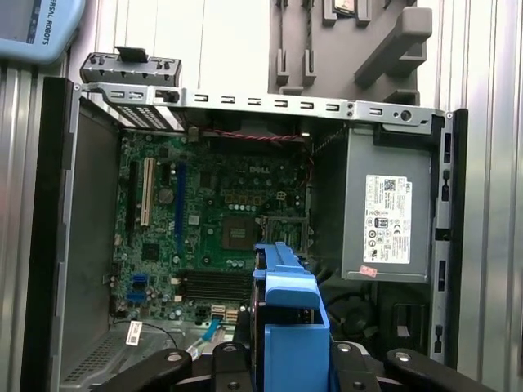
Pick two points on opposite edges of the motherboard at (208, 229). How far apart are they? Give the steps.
Real size: about 24.6 cm
Endpoints: (115, 223), (308, 236)
Apparent size = sqrt((308 - 115)^2 + (236 - 223)^2) = 193 px
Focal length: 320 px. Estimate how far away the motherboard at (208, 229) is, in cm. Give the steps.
Depth = focal length * real size / apparent size = 320 * 24.6 / 193 = 40.8 cm
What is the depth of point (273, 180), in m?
0.424
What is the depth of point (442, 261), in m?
0.279
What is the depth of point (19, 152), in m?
0.426
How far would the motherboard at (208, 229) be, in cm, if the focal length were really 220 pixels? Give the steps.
Depth = focal length * real size / apparent size = 220 * 24.6 / 193 = 28.0 cm
